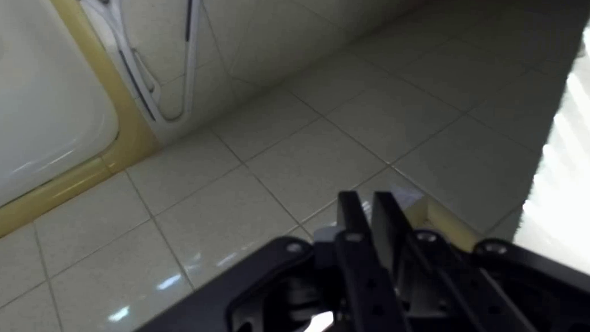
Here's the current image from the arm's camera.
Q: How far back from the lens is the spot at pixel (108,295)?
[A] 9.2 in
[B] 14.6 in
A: B
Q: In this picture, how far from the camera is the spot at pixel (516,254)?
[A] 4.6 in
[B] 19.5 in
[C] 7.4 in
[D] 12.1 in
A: A
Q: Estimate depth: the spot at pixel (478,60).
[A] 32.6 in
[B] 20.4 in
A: B
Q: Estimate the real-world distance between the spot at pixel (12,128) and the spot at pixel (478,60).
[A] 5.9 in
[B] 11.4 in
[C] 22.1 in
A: C
